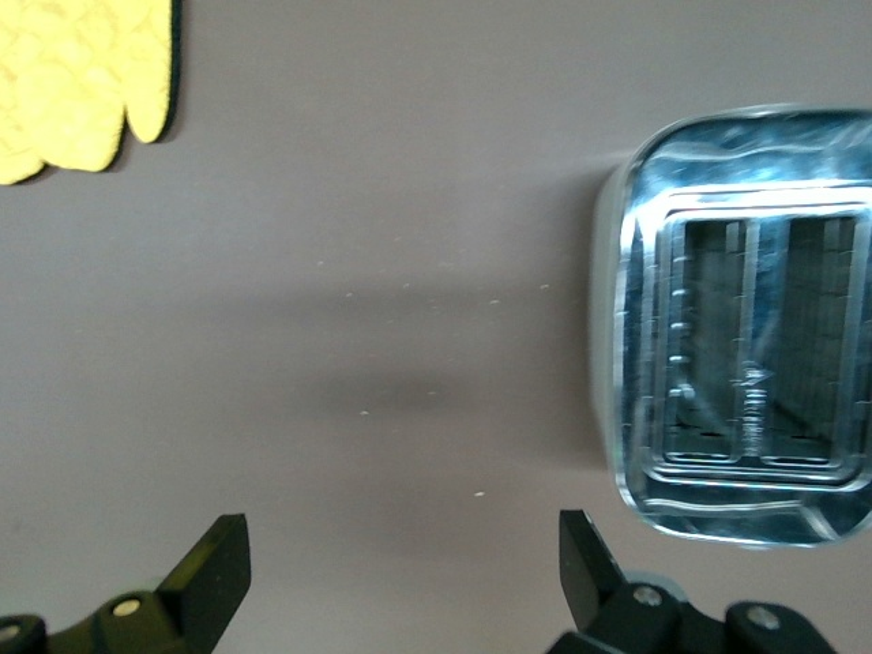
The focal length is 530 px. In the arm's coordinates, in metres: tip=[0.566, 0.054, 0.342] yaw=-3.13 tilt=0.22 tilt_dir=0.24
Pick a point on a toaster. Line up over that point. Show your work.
Toaster: at (743, 327)
Where the gripper would land: (504, 332)
Offset right in the image ≈ 0.149 m
Offset up in the image ≈ 0.036 m
Image right, in the arm's axes = (cos(yaw), sin(yaw)) = (cos(-3.13), sin(-3.13)) = (-1.000, -0.012)
Image up, in the arm's axes = (-sin(yaw), cos(yaw)) = (0.012, -1.000)
Move = offset right * image right + offset up * image up = 0.149 * (-1.000, -0.012) + 0.036 * (0.012, -1.000) = (-0.149, -0.038) m
Target = tip + move = (0.566, 0.054) + (-0.149, -0.038) = (0.417, 0.016) m
Distance to move = sqrt((-0.149)^2 + (-0.038)^2) = 0.154 m
Lined up to begin with (within 0.02 m)? 0.154 >= 0.02, so no
